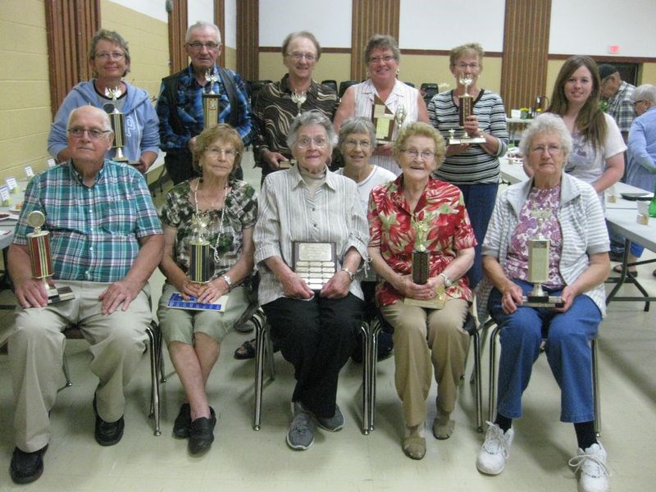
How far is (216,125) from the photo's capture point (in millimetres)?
2666

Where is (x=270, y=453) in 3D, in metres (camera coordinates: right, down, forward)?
(-0.22, 0.78, 2.30)

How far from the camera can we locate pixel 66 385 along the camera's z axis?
2754mm

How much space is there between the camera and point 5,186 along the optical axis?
3256 mm

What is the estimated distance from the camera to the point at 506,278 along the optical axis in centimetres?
241

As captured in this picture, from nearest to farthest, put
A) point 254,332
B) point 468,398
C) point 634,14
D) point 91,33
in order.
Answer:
point 468,398, point 254,332, point 91,33, point 634,14

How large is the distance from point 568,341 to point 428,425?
2.22 feet

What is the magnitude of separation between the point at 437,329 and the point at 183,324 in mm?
979

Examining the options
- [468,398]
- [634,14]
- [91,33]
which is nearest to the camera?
[468,398]

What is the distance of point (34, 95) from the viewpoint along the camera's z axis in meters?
4.06

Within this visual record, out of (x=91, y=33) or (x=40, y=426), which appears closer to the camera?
(x=40, y=426)

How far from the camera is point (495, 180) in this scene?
325 cm

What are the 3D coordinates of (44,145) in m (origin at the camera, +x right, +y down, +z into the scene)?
(-1.99, -0.71, 4.27)

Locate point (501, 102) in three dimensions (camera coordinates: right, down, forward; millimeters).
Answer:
(921, -760, 3230)

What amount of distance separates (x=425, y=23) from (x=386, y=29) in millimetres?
830

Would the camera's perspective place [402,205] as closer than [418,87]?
Yes

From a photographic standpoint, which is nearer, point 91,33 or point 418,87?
point 91,33

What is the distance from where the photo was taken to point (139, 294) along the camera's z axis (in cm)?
244

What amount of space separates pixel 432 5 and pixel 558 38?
2745 mm

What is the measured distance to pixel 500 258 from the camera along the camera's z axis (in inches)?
98.8

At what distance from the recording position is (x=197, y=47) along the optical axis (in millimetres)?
3156

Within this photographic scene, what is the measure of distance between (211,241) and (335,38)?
1120 cm

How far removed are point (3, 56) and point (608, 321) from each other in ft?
12.9
